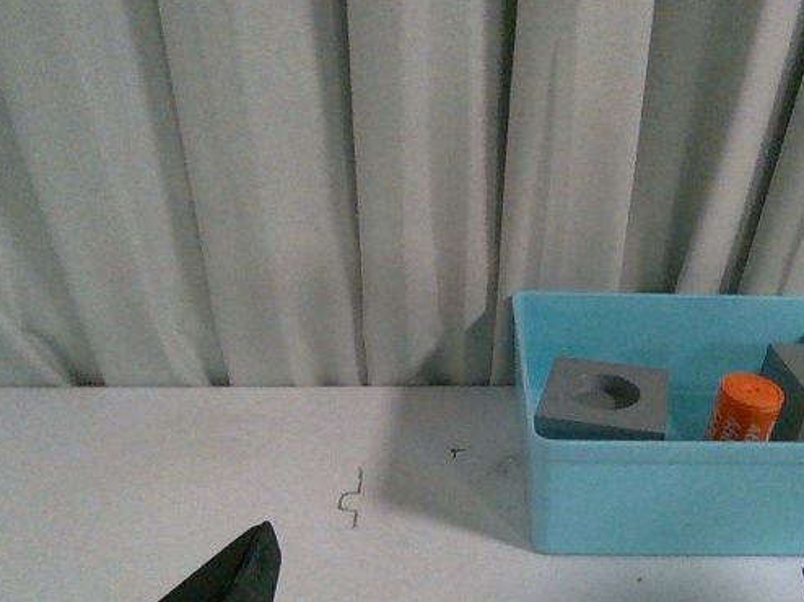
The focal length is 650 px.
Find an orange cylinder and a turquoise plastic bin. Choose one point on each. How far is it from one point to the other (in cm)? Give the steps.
Orange cylinder: pixel (751, 401), depth: about 44.7 cm
Turquoise plastic bin: pixel (689, 495), depth: about 42.0 cm
Gap across the image: about 8.0 cm
Depth gap = 44.7 - 42.0 = 2.7 cm
Distance = sqrt(gap across the image^2 + depth gap^2) = sqrt(8.0^2 + 2.7^2) = 8.4 cm
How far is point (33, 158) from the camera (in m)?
0.492
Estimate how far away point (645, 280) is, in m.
0.590
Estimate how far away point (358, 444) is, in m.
0.561
